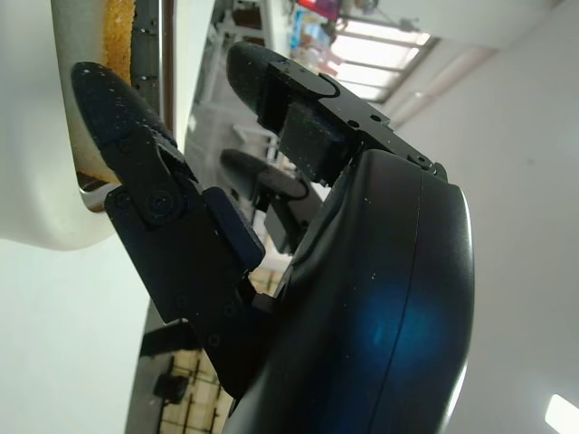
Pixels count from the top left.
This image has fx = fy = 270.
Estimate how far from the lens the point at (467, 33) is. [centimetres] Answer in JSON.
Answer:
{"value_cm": 256.5}
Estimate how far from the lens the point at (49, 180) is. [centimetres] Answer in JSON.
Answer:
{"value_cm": 9.5}
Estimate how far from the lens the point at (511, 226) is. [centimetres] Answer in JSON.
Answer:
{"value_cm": 238.6}
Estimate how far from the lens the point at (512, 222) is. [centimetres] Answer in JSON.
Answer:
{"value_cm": 238.4}
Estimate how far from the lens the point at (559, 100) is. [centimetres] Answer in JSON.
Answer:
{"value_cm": 221.8}
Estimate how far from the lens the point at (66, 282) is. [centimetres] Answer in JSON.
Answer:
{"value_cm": 32.9}
